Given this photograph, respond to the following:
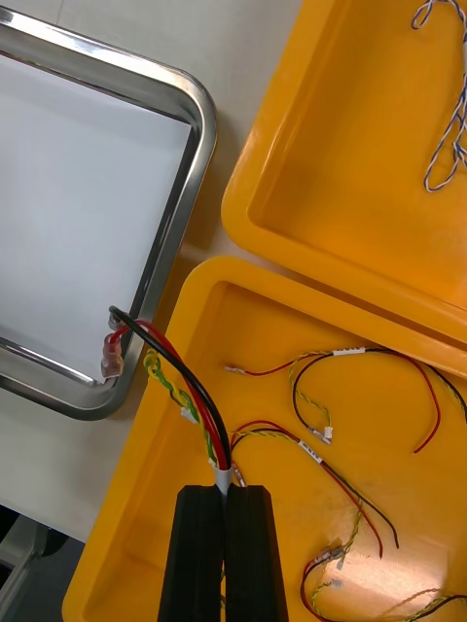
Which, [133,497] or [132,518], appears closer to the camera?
[133,497]

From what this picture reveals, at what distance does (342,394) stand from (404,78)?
8.82 inches

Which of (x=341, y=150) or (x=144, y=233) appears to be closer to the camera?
(x=341, y=150)

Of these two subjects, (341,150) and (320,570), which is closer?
(341,150)

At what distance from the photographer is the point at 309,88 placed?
0.259m

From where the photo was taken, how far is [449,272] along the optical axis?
0.883 ft

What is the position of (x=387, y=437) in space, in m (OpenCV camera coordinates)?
(0.125, 0.098, 0.293)

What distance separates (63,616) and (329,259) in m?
0.318

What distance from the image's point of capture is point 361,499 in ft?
0.996

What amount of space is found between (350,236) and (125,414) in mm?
227

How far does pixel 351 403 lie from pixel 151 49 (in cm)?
29.9

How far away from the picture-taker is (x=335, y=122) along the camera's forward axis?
0.263 meters

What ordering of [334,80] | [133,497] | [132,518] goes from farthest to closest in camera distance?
[132,518] → [133,497] → [334,80]

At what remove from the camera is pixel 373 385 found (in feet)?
0.946

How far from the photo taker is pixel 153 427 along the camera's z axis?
0.246m

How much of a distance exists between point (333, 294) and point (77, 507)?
29.5cm

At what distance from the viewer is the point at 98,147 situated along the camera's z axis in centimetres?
28.3

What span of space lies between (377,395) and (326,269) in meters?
0.127

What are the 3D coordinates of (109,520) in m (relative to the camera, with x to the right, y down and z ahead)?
(-0.080, 0.144, 0.262)

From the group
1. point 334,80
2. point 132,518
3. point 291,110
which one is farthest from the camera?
point 132,518

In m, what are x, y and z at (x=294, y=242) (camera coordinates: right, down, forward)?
(0.039, -0.039, 0.217)

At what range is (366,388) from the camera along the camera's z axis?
0.289 m

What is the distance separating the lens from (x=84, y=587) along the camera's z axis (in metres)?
0.274
